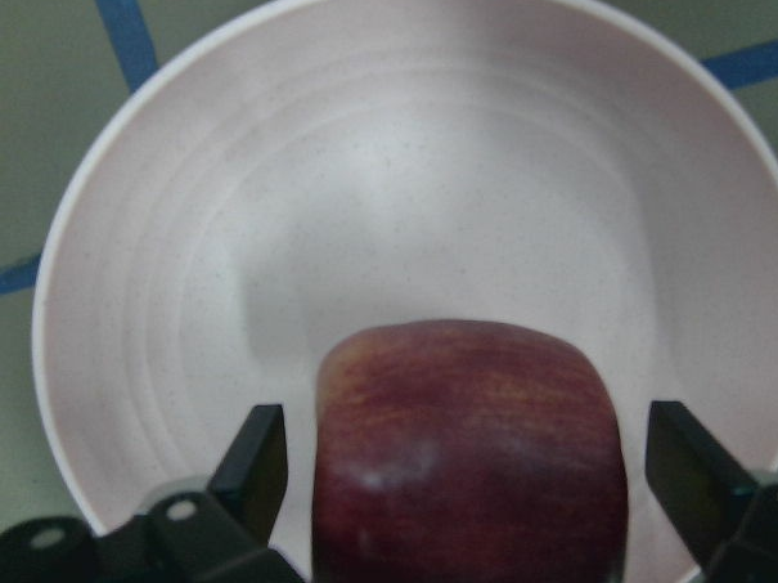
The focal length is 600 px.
<question>Is 30 mm of forward travel too little to carry the fingertips to the point where they line up with the plate at (401, 146)? True or false?</question>
<answer>false</answer>
<question>On which side of the plate at (401, 146) do the gripper's jaws appear in the photo, left or right?</question>
<answer>right</answer>
<question>Image question: is the apple at (470, 461) up or down from the plate at (401, 146)?</question>
<answer>down</answer>
